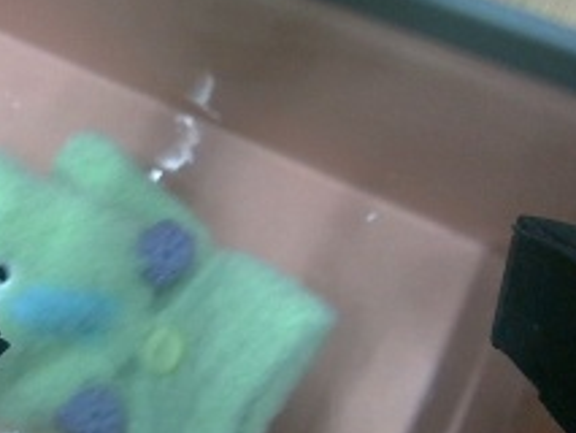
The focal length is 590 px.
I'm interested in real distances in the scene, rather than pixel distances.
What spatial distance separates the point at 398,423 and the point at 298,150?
84mm

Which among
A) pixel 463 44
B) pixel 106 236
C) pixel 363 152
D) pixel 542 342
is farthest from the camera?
pixel 363 152

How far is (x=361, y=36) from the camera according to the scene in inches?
4.95

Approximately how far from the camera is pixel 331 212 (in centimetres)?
18.7

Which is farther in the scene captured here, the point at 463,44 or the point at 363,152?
the point at 363,152

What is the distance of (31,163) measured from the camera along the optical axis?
0.192 meters

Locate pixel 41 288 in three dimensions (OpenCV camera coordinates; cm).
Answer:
(-5.9, 1.7, 13.4)

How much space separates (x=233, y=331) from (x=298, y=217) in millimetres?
61

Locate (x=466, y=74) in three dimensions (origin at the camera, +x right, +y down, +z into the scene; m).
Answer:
(0.034, -0.028, 0.122)

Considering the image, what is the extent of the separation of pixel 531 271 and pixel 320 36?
0.223 ft

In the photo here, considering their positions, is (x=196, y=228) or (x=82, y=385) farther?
(x=196, y=228)

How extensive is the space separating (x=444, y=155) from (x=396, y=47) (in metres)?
0.038

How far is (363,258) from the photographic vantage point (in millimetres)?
183

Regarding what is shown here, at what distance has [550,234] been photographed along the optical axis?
9.0 cm

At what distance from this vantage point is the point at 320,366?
17.4 cm

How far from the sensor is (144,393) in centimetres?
13.4

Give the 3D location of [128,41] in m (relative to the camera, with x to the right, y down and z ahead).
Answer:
(-0.049, -0.053, 0.174)

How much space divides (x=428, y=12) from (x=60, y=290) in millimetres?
99

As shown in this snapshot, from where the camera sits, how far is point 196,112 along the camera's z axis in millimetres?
194

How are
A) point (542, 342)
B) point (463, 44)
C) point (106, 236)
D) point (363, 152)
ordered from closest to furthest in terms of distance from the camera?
1. point (542, 342)
2. point (463, 44)
3. point (106, 236)
4. point (363, 152)

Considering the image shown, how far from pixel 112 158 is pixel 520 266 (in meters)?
0.106

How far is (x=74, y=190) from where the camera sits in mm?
146

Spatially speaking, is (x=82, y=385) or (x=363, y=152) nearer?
(x=82, y=385)
